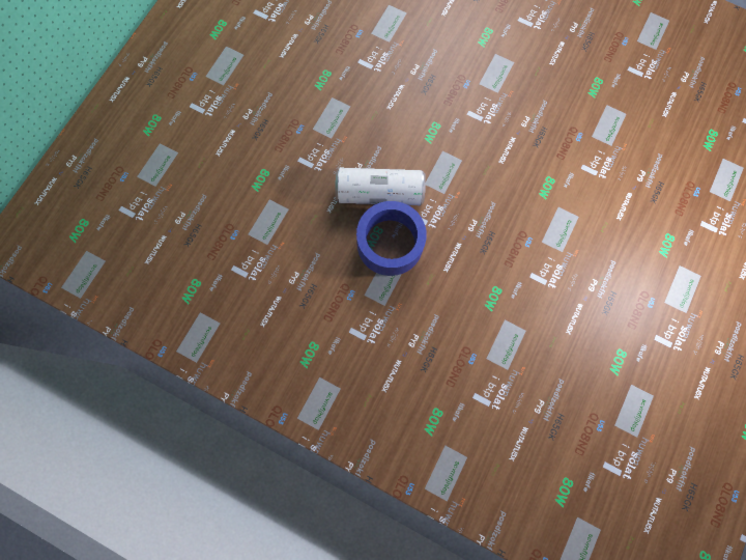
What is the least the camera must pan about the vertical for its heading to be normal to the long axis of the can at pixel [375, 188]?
2 degrees
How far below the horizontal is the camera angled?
76 degrees
